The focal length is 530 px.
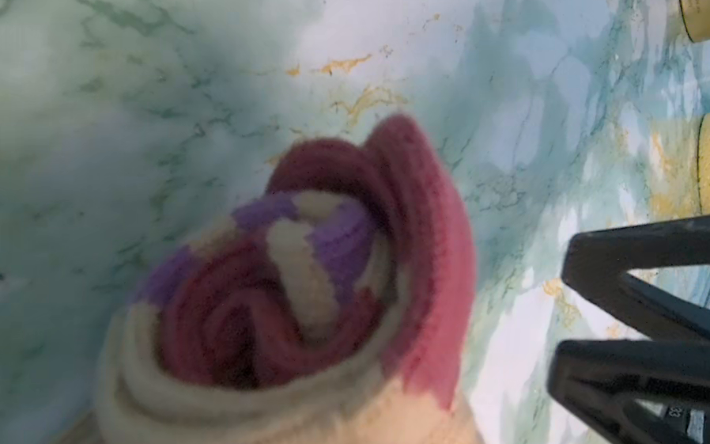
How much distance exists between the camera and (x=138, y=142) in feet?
0.30

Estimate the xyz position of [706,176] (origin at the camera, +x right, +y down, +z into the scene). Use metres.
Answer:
(0.278, -0.033, 0.418)

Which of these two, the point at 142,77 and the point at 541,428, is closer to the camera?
the point at 142,77

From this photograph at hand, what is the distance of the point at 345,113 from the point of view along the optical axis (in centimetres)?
12.9

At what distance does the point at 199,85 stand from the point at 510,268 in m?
0.13

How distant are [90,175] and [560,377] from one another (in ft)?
0.32

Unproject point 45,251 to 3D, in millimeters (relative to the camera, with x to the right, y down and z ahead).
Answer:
(-47, 4, 81)

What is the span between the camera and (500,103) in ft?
0.61

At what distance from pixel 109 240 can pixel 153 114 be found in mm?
22

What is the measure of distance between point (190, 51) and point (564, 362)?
95mm

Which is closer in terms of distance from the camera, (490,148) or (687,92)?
(490,148)

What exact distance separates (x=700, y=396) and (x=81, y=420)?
4.25 inches

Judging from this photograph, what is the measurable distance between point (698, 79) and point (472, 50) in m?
0.35

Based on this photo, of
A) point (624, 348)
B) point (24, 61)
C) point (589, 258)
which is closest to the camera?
point (24, 61)

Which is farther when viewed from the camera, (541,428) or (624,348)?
(541,428)

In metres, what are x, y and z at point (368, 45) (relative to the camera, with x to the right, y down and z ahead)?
(0.004, -0.042, 0.135)

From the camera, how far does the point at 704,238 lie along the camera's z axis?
4.76 inches

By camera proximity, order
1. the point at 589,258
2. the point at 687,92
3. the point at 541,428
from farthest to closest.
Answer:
the point at 687,92 > the point at 541,428 > the point at 589,258

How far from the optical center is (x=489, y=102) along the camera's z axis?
0.18 metres

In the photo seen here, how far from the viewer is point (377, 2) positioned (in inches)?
5.42

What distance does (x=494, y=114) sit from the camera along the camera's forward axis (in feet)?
0.60

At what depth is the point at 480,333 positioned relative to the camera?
174 millimetres

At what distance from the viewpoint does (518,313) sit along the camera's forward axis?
193 millimetres
